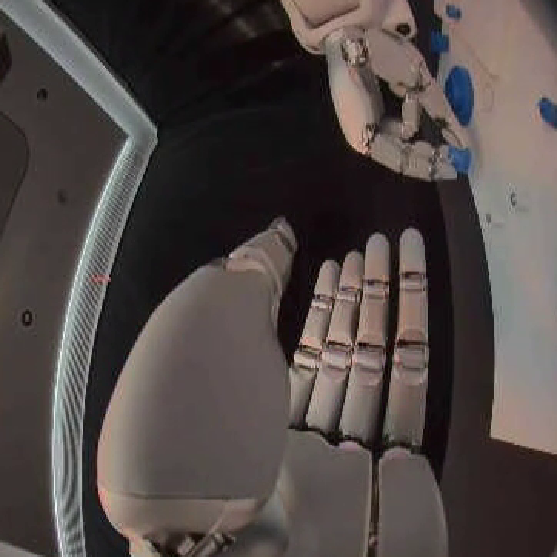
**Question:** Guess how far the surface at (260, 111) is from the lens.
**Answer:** 1003 millimeters.

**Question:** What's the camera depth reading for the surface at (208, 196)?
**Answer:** 925 millimeters.

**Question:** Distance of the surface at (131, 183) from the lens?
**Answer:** 1194 millimeters.

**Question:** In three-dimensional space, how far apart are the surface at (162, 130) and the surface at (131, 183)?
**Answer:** 485 millimeters.

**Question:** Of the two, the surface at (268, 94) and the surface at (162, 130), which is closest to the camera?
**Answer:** The surface at (268, 94).

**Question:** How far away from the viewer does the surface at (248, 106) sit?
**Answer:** 1056 millimeters.

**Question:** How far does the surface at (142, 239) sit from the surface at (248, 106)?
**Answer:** 859 millimeters.

